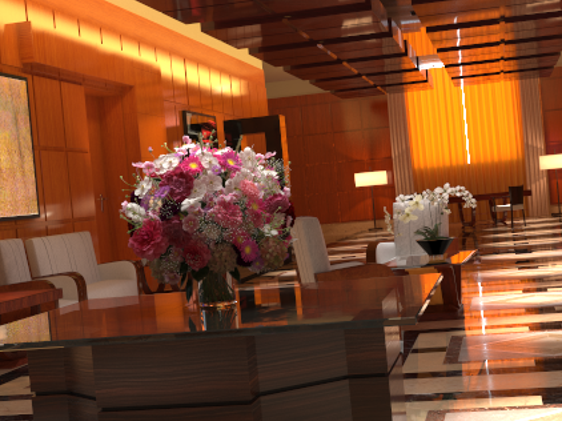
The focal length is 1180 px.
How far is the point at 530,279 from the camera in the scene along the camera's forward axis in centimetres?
1272

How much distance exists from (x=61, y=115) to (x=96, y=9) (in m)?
2.15

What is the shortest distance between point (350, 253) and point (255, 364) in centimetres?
1692

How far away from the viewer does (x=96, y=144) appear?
1532cm

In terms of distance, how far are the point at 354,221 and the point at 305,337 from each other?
2761 centimetres

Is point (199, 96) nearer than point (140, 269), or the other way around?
point (140, 269)

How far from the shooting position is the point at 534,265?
1447 cm

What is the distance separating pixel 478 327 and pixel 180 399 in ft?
18.3

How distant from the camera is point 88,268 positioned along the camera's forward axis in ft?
40.9

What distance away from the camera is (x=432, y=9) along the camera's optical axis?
15.0 metres

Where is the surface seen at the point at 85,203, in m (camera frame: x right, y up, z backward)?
(-2.27, 0.09, -13.65)

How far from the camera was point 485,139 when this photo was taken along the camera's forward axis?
30.7 m

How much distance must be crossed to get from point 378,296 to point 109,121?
11.6 meters

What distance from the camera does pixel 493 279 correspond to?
517 inches

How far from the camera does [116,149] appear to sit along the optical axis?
50.8ft

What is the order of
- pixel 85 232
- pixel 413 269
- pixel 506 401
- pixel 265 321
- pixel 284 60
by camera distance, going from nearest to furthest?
pixel 265 321
pixel 506 401
pixel 413 269
pixel 85 232
pixel 284 60

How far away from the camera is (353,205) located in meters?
31.5

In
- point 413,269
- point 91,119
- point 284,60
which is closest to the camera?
point 413,269

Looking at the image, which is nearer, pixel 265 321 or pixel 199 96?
pixel 265 321

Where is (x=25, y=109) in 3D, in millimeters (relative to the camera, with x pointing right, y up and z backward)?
(-2611, 1029, -11988)

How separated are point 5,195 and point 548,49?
12780mm

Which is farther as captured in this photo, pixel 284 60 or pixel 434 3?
pixel 284 60

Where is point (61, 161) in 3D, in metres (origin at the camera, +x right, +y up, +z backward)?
(-2.43, 0.54, -13.01)
